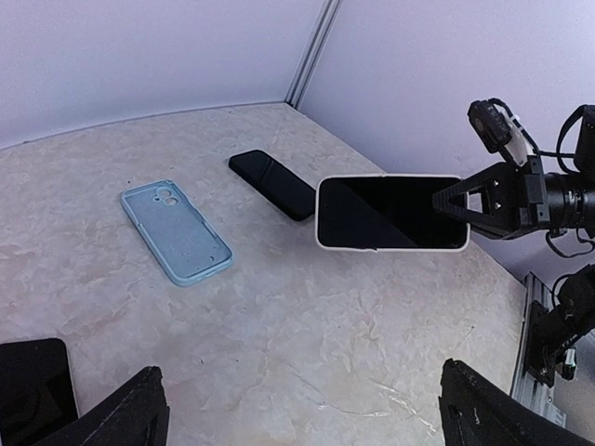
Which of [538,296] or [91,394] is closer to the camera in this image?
[91,394]

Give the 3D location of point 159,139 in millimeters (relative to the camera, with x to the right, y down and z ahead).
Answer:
(-220, -133, 479)

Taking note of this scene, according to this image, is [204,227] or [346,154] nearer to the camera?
[204,227]

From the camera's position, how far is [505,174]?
0.848ft

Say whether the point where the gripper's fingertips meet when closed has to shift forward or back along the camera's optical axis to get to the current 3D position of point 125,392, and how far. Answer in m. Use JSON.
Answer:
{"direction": "back", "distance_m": 0.021}

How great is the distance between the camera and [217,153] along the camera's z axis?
0.504m

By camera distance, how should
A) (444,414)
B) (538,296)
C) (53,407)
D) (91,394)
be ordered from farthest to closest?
(538,296) > (91,394) > (53,407) > (444,414)

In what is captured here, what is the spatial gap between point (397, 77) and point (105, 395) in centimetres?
76.1

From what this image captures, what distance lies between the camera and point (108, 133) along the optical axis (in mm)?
445

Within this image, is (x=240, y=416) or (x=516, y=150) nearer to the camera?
(x=240, y=416)

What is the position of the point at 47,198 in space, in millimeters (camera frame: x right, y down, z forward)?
(-297, -30, 310)

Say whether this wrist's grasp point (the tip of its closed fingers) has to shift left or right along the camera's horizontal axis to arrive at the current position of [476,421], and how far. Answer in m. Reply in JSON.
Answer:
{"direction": "right", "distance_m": 0.047}

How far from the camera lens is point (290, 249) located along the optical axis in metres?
0.402

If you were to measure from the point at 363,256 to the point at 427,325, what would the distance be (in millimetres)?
127

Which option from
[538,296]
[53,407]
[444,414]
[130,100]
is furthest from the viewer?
[538,296]

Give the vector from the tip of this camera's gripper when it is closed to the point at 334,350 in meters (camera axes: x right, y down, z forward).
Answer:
(0.035, 0.077, 0.218)

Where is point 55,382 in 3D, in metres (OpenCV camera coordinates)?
(-0.183, 0.120, 0.180)

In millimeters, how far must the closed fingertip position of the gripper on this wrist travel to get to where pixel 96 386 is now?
207

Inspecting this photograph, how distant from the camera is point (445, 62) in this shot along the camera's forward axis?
59.3cm

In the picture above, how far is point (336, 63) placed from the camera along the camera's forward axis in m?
0.757

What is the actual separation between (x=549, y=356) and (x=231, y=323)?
49.5cm

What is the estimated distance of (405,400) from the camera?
290 millimetres

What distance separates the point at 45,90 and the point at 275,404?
0.506 meters

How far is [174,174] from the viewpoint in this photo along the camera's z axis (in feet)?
1.410

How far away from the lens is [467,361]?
356mm

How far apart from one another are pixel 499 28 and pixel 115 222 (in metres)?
0.741

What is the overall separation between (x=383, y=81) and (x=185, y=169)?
505mm
